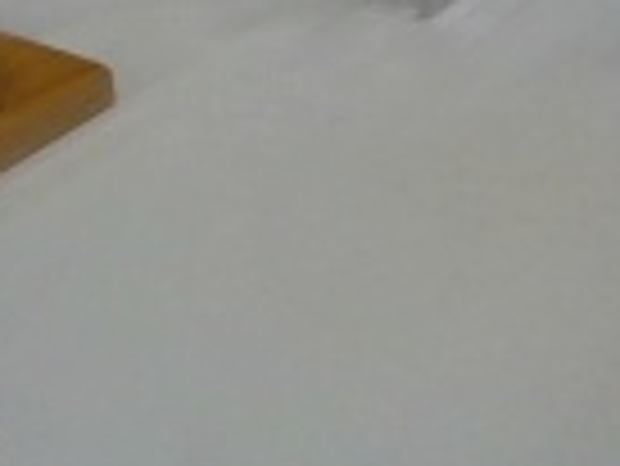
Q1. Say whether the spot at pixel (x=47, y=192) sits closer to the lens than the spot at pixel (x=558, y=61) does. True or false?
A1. true

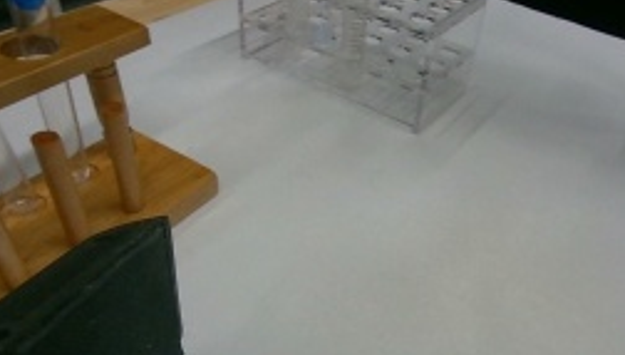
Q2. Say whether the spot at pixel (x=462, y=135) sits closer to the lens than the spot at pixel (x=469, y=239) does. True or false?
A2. false

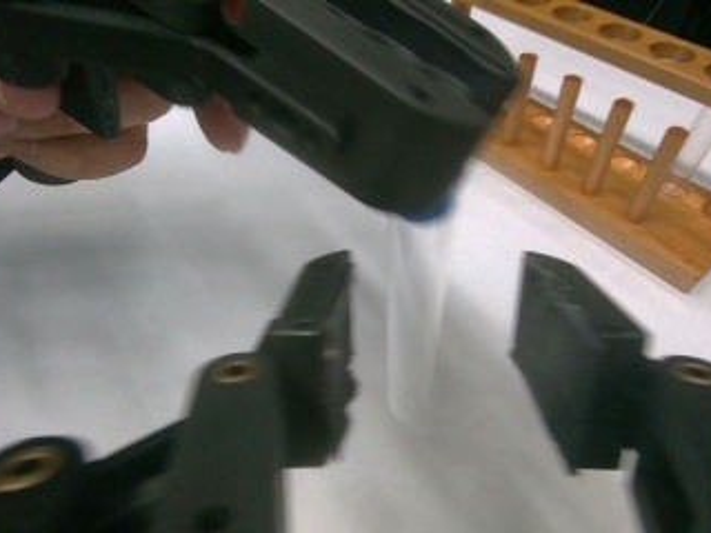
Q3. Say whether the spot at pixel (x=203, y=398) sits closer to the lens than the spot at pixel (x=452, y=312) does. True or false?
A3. true

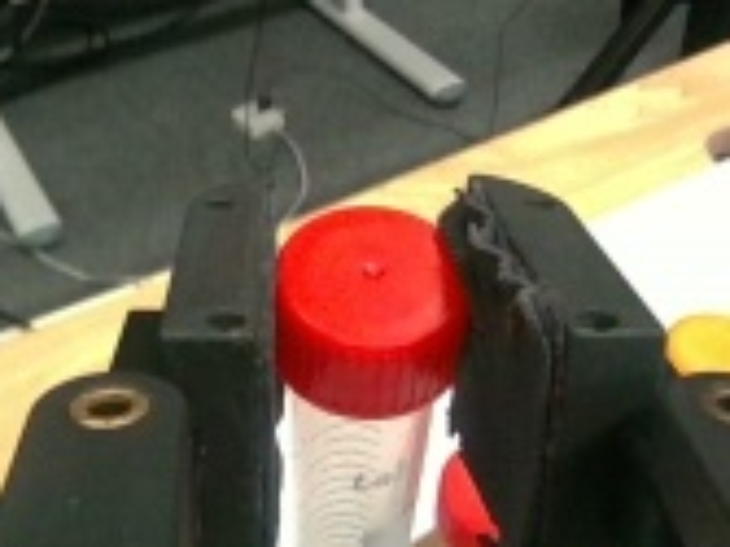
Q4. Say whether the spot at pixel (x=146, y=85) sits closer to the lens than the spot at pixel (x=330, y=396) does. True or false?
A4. false

